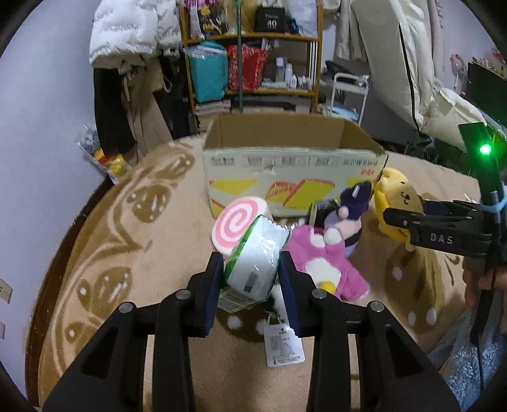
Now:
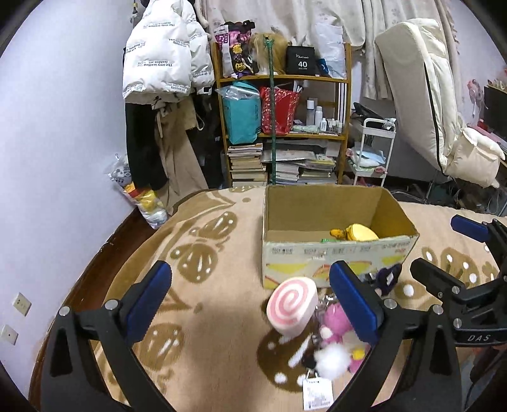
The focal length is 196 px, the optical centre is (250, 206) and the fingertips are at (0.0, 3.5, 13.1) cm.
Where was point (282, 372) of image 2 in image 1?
[236, 315]
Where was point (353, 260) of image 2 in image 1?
[310, 178]
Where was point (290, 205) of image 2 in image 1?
[242, 131]
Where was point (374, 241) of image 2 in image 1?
[331, 152]
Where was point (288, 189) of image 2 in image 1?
[240, 116]
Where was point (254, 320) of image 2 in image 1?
[203, 251]
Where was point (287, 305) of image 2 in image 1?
[234, 226]
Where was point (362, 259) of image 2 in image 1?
[321, 176]
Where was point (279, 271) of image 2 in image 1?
[225, 191]
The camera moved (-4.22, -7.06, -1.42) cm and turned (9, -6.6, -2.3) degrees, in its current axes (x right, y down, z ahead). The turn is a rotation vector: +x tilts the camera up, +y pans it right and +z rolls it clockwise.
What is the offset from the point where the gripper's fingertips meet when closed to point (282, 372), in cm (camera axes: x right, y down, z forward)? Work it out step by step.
Same point in image 1: (236, 315)
Lens distortion: too large to triangulate
Depth: about 18.7 cm
Right of the camera: about 4.2 cm
Down from the camera: about 21.9 cm
From the fingertips = (right, down, depth) - fingertips = (4.2, 21.9, 18.7) - (0.0, 3.5, 13.1) = (4.2, 18.4, 5.6) cm
Between the fingers? no
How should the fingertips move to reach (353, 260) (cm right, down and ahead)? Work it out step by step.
Same point in image 1: (310, 178)
Lens distortion: too large to triangulate
Depth: about 23.9 cm
Right of the camera: about 14.3 cm
Down from the camera: about 7.5 cm
From the fingertips = (right, down, depth) - fingertips = (14.3, 7.5, 23.9) - (0.0, 3.5, 13.1) = (14.3, 4.0, 10.8) cm
Between the fingers? no
